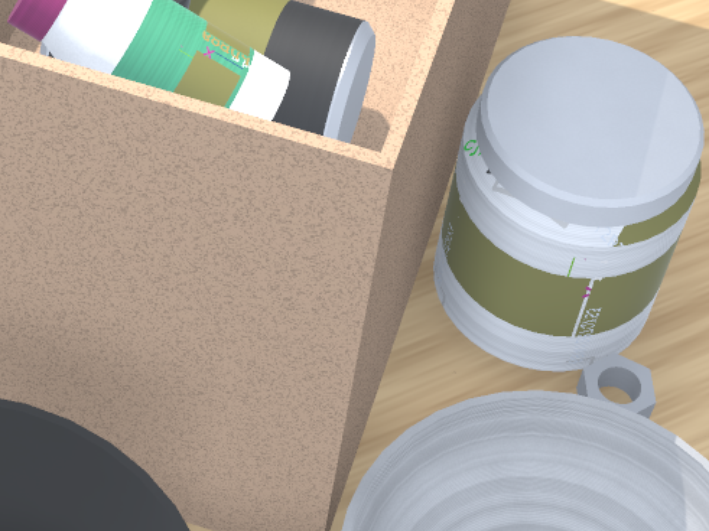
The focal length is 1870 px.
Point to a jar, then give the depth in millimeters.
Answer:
(568,202), 639 millimeters

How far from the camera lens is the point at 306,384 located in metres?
0.575

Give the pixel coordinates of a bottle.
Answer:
[143,38]

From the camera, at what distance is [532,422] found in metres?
0.671

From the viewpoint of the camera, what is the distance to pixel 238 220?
52.1cm

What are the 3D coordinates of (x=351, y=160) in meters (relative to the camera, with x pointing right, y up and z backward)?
(-0.001, 0.027, -0.488)

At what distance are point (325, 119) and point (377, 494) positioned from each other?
15.2cm

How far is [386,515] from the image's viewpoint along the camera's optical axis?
651 millimetres

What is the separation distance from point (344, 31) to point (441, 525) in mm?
194

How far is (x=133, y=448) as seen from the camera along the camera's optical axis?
636 millimetres

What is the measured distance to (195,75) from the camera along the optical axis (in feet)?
2.095

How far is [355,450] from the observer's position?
0.684 m

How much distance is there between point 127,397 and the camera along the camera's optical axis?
24.08 inches

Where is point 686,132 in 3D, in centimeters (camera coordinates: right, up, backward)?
(11.7, 4.7, -66.0)
